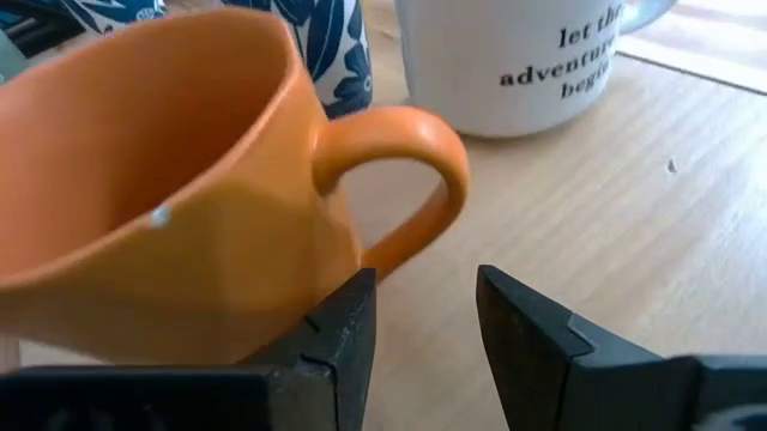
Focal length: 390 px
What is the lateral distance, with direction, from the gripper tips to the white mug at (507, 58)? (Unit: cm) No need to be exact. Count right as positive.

3

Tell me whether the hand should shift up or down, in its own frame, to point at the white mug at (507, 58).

up

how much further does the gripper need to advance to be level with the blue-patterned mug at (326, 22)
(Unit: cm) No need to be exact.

15

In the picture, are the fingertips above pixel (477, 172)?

no

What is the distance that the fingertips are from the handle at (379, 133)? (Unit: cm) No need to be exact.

5

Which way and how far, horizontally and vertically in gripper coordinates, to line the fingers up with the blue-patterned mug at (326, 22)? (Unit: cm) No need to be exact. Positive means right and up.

-5, 8

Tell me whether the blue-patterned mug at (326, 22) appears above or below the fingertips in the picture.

above

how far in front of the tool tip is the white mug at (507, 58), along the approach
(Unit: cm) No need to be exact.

7

